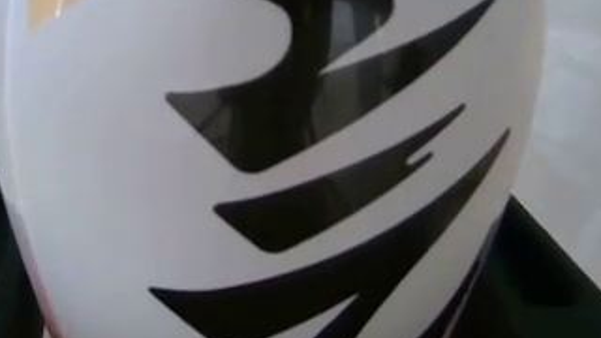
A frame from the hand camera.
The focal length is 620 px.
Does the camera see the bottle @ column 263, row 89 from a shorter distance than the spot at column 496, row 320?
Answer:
Yes.
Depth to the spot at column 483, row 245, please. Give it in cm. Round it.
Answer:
I'd say 9 cm.
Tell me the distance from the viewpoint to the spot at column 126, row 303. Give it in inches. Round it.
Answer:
3 in.
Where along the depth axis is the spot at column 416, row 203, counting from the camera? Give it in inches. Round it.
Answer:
3 in or so.
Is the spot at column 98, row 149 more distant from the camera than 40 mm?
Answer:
Yes.
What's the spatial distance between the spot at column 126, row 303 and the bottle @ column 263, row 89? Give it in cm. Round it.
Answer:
3 cm
